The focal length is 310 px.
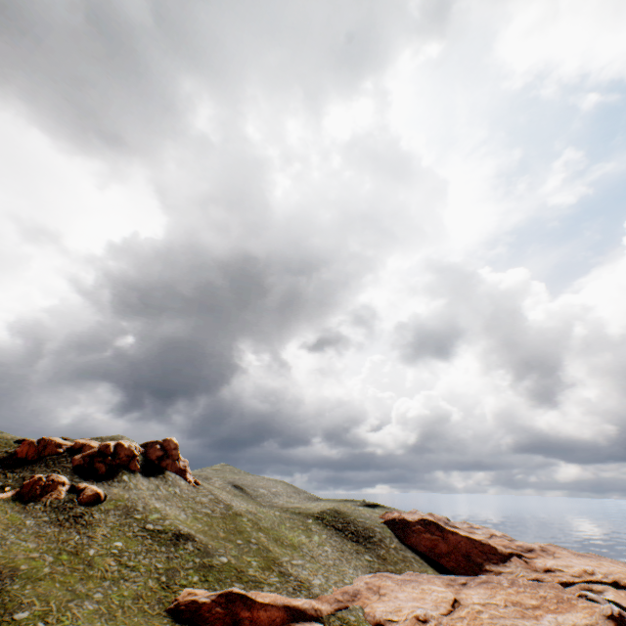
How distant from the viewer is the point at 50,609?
1180 inches

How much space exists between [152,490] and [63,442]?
2069 centimetres

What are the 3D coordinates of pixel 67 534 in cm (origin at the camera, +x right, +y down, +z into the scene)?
(-3288, 2973, 4200)

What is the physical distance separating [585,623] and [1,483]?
279ft

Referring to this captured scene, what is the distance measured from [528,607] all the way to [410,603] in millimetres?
17394

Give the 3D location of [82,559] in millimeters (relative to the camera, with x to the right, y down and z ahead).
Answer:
(-28196, 30231, 38312)

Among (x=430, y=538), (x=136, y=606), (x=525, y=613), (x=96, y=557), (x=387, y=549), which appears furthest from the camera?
(x=430, y=538)

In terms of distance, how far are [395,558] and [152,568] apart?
42477mm

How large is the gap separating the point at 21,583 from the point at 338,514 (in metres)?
56.1

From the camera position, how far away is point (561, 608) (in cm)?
4338

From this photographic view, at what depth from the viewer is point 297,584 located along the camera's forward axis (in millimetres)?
44312

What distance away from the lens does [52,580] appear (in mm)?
33719

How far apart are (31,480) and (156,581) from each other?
28.9m

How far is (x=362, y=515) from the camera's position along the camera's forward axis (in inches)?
2894

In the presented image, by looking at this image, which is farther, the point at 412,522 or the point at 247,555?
the point at 412,522

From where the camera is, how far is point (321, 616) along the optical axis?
1511 inches

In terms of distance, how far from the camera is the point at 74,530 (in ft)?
141

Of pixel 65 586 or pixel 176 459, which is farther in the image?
pixel 176 459

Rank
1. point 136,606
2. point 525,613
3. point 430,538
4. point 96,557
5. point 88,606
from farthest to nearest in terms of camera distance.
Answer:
point 430,538, point 525,613, point 96,557, point 136,606, point 88,606

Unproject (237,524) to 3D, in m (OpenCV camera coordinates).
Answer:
(-13.96, 38.99, 57.62)

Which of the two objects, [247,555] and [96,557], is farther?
[247,555]

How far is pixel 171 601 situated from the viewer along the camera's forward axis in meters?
36.2

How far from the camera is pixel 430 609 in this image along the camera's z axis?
40.9m
